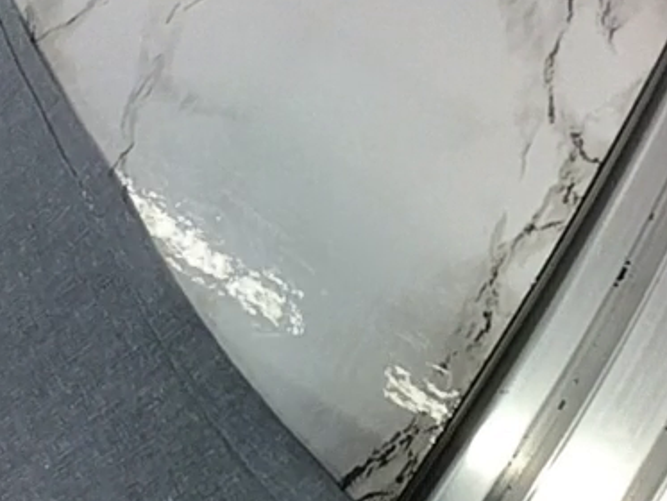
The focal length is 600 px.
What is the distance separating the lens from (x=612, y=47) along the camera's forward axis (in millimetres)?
124

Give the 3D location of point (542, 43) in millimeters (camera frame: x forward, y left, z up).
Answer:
(125, -46, 47)

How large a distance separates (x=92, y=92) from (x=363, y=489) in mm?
102

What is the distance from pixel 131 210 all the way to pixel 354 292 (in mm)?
49

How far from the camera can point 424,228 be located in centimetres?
12.0

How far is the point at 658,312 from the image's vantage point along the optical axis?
12.0 cm

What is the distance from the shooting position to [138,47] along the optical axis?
12.6 cm

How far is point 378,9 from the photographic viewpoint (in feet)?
0.413

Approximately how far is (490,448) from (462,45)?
86 millimetres

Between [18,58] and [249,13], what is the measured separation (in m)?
0.056

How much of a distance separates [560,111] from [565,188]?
1.7 centimetres

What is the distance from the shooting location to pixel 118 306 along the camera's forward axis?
11.8 centimetres

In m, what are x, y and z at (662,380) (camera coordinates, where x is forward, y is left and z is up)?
(0.118, -0.073, -0.029)

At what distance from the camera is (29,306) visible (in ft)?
0.386

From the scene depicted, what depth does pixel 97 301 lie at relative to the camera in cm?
11.8

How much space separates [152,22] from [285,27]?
30mm

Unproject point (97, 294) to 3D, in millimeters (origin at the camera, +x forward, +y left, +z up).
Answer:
(118, 49, -9)

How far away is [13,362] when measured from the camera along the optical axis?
0.381ft
